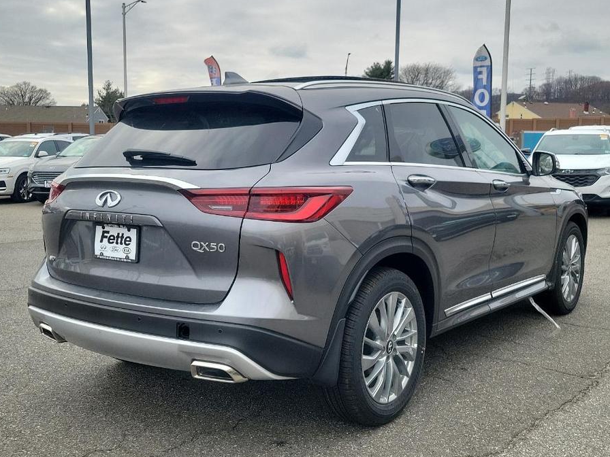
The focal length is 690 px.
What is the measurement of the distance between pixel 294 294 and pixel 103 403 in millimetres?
1549

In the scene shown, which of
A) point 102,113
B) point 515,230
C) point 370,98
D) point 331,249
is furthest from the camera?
point 102,113

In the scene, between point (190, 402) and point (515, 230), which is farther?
point (515, 230)

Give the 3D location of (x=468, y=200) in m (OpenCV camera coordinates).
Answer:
(0.98, -0.16, 4.10)

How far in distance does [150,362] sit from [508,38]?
2277cm

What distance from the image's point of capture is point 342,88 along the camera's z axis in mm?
3685

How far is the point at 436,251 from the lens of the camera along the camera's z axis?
3.77m

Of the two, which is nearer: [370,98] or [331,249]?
[331,249]

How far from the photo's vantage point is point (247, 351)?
290cm

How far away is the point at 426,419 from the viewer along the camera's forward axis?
359cm

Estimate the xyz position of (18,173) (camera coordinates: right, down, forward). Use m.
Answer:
(-6.92, -1.34, 16.60)

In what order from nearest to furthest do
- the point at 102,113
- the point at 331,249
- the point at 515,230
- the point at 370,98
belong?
the point at 331,249
the point at 370,98
the point at 515,230
the point at 102,113

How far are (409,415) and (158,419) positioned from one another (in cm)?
132

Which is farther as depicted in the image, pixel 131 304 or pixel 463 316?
pixel 463 316

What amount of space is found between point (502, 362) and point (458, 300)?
0.73 meters

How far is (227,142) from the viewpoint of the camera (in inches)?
127

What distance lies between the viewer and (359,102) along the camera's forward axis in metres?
3.63

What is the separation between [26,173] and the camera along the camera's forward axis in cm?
1688

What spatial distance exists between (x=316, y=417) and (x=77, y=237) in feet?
5.02

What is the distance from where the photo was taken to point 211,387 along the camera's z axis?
13.3ft

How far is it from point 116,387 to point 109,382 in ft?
0.36

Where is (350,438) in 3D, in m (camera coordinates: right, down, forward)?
(0.23, 1.03, 3.37)

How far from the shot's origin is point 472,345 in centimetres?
494
